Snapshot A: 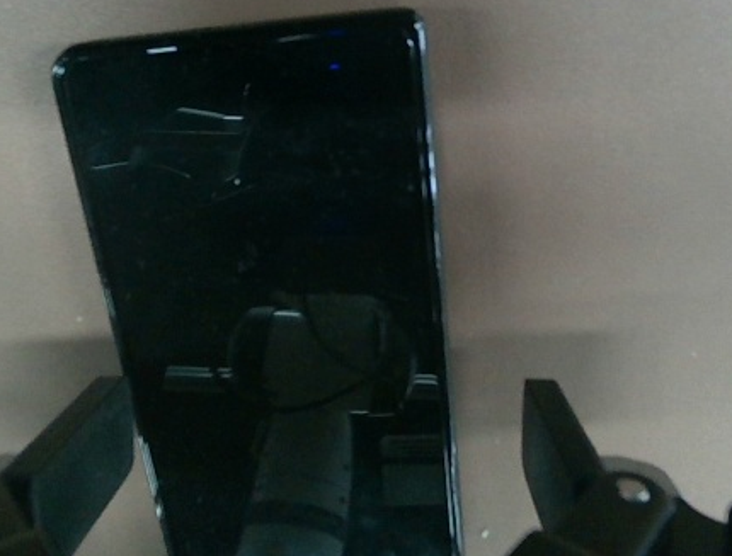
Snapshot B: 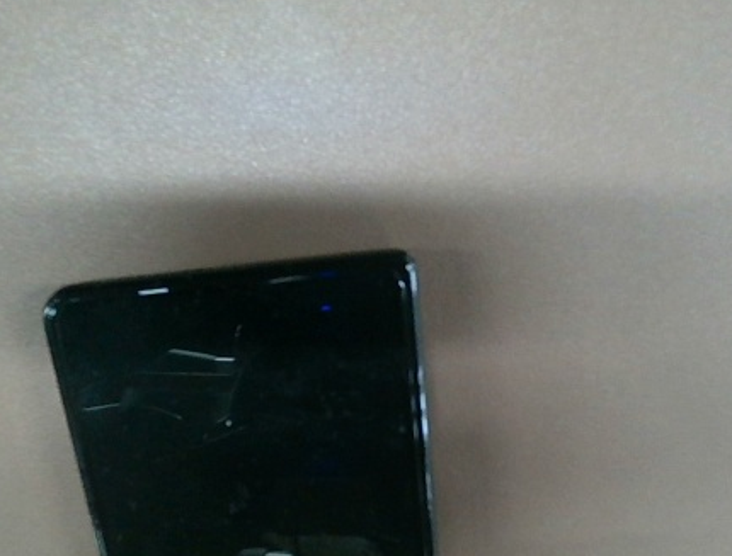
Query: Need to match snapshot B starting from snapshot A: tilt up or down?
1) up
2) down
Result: 1) up
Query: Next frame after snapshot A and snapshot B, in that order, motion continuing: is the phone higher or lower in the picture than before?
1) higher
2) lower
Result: 2) lower
